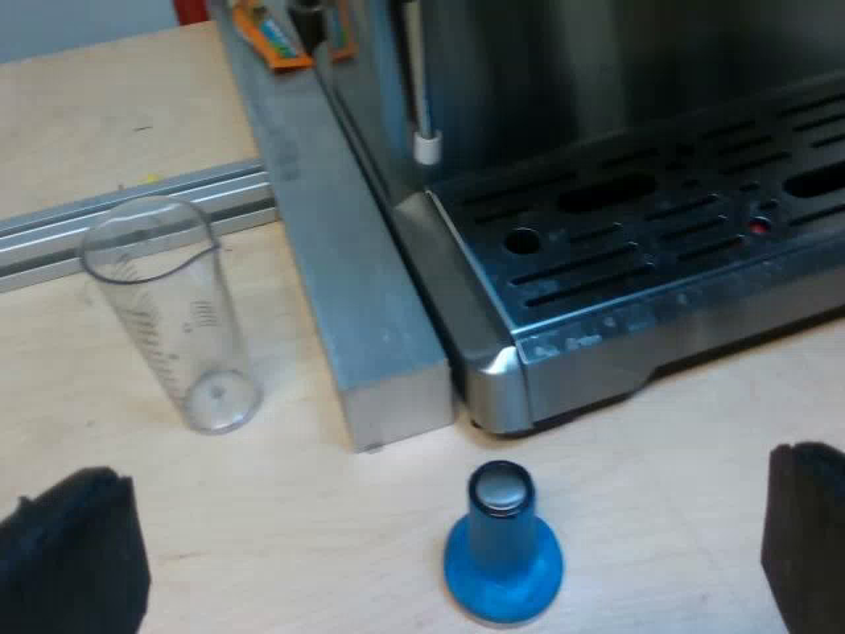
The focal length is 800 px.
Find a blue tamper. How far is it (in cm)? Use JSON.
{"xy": [502, 548], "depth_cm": 30.2}
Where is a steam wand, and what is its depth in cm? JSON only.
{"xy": [420, 79], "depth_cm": 38.1}
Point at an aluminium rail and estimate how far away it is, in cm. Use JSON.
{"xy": [50, 243], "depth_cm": 46.8}
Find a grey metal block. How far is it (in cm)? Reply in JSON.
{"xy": [357, 304], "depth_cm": 38.5}
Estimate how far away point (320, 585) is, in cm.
34.7
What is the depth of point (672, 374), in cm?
40.9
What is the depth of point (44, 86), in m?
0.63
